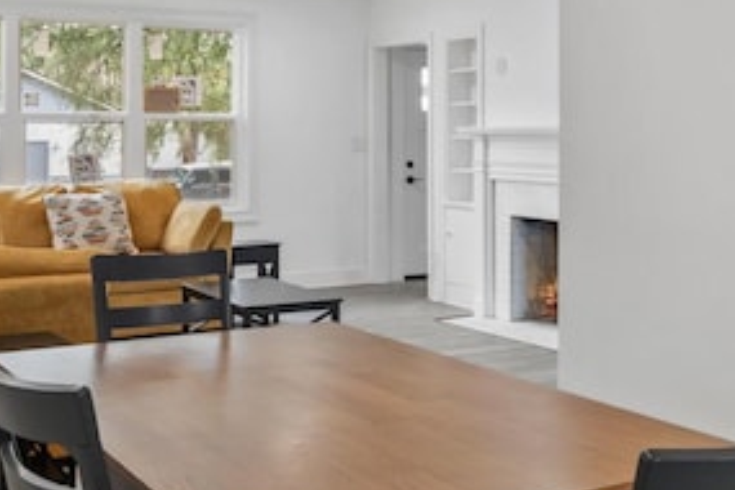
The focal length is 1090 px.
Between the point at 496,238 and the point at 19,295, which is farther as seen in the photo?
the point at 496,238

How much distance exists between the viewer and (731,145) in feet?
10.6

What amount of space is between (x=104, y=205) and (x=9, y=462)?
570 cm

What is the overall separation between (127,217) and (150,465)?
5.85m

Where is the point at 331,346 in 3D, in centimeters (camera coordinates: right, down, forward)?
(-8, 23, 257)

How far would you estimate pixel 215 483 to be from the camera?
1556 mm

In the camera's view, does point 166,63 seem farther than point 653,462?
Yes

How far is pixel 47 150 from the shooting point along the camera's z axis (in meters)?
8.16

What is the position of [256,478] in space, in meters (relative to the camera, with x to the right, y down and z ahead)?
(-0.15, 0.32, 1.58)

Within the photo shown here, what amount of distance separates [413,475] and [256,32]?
7.50m

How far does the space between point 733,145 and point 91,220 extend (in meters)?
4.83

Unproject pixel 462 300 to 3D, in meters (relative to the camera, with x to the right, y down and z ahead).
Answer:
(0.70, 0.40, 8.04)

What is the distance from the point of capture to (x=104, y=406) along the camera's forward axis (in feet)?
6.59

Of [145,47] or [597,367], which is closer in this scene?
[597,367]

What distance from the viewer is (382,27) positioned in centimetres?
890

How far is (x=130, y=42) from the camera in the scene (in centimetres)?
833

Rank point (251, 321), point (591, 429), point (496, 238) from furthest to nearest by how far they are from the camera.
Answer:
point (496, 238)
point (251, 321)
point (591, 429)

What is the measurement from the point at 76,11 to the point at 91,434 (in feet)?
23.7

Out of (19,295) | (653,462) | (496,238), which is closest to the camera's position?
(653,462)

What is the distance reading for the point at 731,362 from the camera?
3.28 meters

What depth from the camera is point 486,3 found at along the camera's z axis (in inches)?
297

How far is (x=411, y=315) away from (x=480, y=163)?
1.16 m

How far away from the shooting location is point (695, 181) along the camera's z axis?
11.0ft
